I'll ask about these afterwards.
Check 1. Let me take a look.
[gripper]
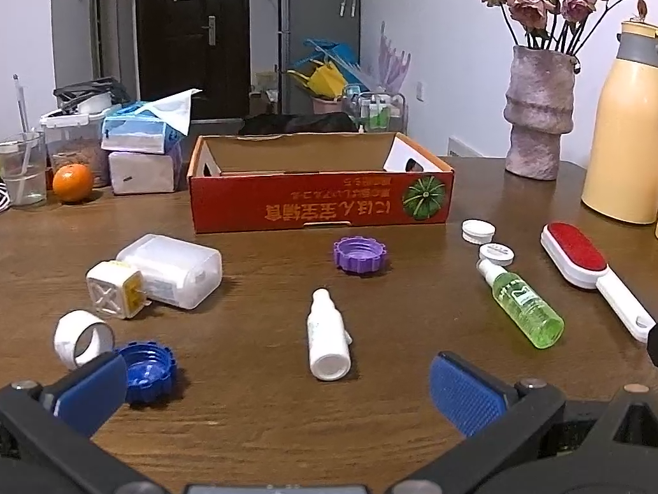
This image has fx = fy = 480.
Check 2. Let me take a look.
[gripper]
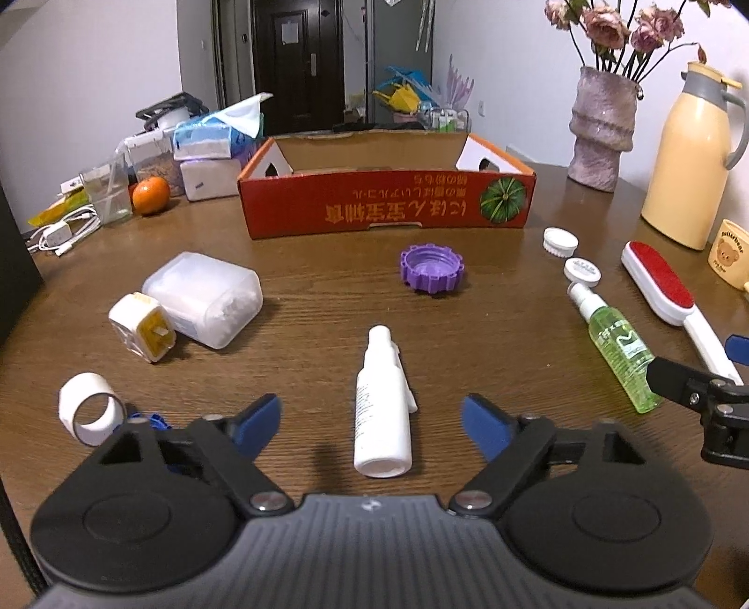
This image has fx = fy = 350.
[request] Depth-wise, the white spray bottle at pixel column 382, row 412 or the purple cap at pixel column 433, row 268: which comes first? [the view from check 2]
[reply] Of the white spray bottle at pixel column 382, row 412 and the purple cap at pixel column 433, row 268, the one in front from the camera's view is the white spray bottle.
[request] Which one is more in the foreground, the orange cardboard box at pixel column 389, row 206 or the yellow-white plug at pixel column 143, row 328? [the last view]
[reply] Between the orange cardboard box at pixel column 389, row 206 and the yellow-white plug at pixel column 143, row 328, the lens is nearest to the yellow-white plug.
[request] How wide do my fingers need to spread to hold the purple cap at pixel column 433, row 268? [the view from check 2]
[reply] The breadth of the purple cap at pixel column 433, row 268 is about 5.5 centimetres.
